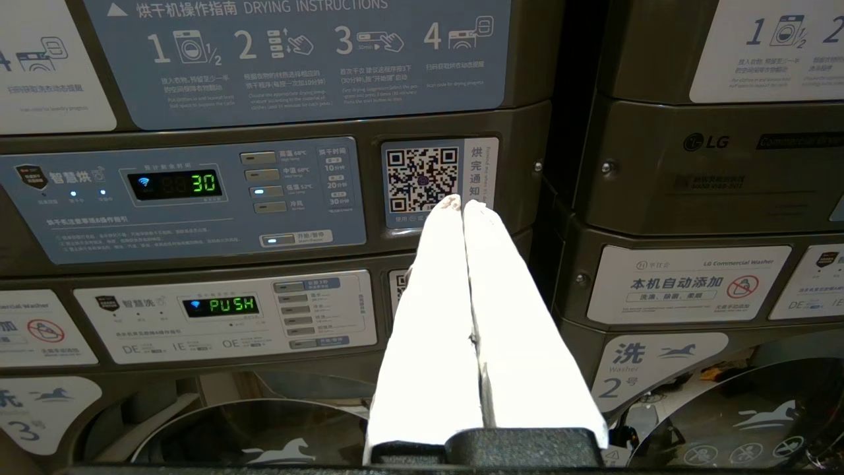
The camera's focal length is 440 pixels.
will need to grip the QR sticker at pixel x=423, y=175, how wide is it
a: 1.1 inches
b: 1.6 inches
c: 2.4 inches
c

